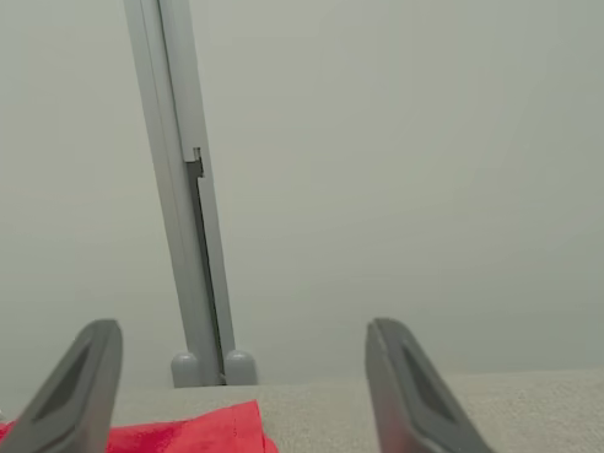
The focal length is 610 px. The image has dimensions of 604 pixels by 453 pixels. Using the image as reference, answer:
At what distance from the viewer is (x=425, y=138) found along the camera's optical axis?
680 mm

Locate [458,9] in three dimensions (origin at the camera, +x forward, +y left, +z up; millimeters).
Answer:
(646, -154, 216)

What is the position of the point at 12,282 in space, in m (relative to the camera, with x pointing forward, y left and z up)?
(0.737, 0.371, -0.071)

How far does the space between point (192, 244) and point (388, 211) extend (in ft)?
0.767

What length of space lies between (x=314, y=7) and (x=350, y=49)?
56 millimetres

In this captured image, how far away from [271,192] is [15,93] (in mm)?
316

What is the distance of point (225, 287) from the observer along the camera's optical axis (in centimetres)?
73.5

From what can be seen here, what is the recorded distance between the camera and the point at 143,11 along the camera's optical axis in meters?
0.656

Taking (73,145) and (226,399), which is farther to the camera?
(73,145)

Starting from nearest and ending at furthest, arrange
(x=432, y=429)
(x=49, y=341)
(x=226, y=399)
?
(x=432, y=429)
(x=226, y=399)
(x=49, y=341)

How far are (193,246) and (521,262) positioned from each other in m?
0.378

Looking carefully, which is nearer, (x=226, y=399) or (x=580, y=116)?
(x=226, y=399)

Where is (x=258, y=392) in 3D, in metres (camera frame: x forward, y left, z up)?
(0.434, 0.032, -0.121)

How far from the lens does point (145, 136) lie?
27.11 inches

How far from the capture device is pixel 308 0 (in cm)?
64.8

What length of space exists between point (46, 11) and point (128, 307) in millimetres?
354

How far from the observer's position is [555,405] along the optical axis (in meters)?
0.394

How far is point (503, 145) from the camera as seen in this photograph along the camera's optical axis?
67.9 centimetres

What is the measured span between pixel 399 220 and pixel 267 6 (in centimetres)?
27.1

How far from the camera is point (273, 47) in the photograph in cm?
66.0

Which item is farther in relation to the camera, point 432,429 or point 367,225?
point 367,225

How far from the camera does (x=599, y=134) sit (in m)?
0.673

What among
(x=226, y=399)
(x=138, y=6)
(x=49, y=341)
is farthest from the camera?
(x=49, y=341)
